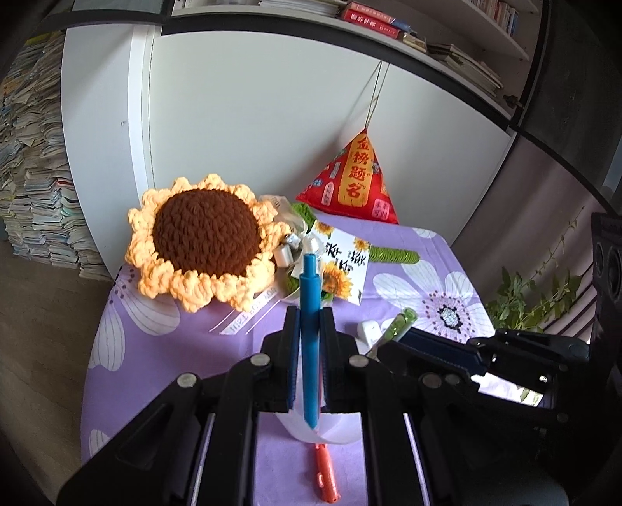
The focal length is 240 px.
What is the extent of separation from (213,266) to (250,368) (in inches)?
6.87

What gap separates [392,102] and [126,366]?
66.8 cm

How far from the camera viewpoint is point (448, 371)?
8.8 centimetres

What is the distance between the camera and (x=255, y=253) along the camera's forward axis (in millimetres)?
268

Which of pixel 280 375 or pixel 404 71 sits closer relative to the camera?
pixel 280 375

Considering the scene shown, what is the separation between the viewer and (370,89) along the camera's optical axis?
43.1 centimetres

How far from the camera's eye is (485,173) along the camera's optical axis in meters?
0.627

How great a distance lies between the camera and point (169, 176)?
0.507 meters

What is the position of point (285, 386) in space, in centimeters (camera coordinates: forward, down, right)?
(7.1, 4.5, -0.9)

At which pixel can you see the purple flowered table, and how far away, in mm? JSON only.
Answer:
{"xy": [163, 350], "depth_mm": 195}

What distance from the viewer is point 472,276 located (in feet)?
2.596

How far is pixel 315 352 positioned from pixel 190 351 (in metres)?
0.158

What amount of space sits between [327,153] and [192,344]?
0.498 m

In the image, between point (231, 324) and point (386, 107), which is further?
point (386, 107)

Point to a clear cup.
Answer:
(334, 428)

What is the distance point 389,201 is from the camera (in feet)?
1.551

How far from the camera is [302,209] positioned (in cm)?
37.1

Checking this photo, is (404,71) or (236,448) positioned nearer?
(236,448)

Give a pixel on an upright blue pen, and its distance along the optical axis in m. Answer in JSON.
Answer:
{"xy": [310, 335], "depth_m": 0.118}

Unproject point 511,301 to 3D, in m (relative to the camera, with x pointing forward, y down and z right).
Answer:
(0.453, 0.125, 0.522)
